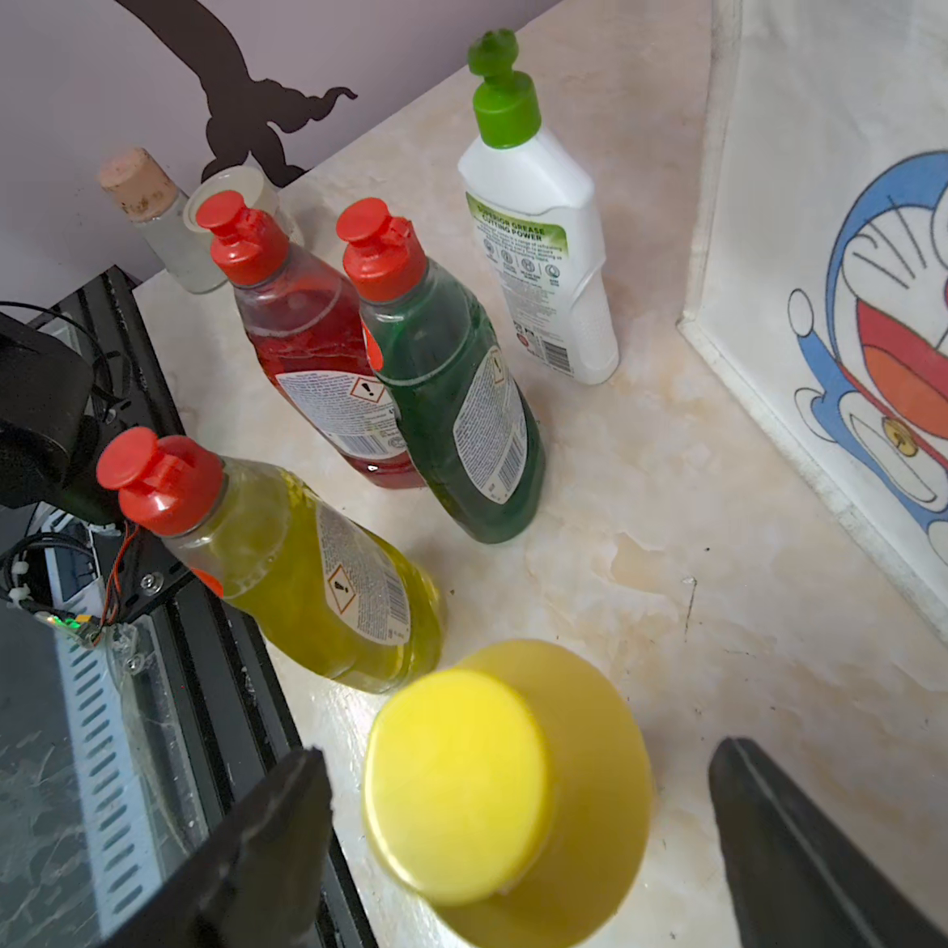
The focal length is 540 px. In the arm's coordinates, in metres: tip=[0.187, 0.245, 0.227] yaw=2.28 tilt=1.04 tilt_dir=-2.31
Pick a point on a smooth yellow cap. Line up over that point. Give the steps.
Smooth yellow cap: pixel (456, 774)
Going straight down, the gripper lands at: (524, 778)
Offset right in the picture ≈ -0.004 m
Offset up in the picture ≈ -0.002 m
Picture right, in the arm's axes = (cos(yaw), sin(yaw)) = (cos(2.28), sin(2.28)) = (-0.651, 0.759)
Picture up, in the arm's axes = (-sin(yaw), cos(yaw)) = (-0.759, -0.651)
Move = offset right × picture right + offset up × picture up = -0.004 × (-0.651, 0.759) + (-0.002) × (-0.759, -0.651) = (0.004, -0.002) m
New position = tip + move = (0.187, 0.245) + (0.004, -0.002) = (0.191, 0.243) m
Length of the move = √(0.004² + (-0.002)²) = 0.004 m
Lined up to begin with (within 0.02 m)? 0.004 < 0.02, so yes
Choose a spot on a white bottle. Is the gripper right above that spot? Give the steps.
White bottle: pixel (527, 184)
Going straight down, the gripper lands at: (524, 778)
Offset right in the picture ≈ -0.010 m
Offset up in the picture ≈ 0.250 m
Picture right, in the arm's axes = (cos(yaw), sin(yaw)) = (cos(2.28), sin(2.28)) = (-0.651, 0.759)
Picture up, in the arm's axes = (-sin(yaw), cos(yaw)) = (-0.759, -0.651)
Move = offset right × picture right + offset up × picture up = -0.010 × (-0.651, 0.759) + 0.250 × (-0.759, -0.651) = (-0.183, -0.170) m
New position = tip + move = (0.187, 0.245) + (-0.183, -0.170) = (0.004, 0.075) m
Length of the move = √((-0.183)² + (-0.170)²) = 0.250 m
Lined up (within 0.02 m)? 0.250 ≥ 0.02, so no
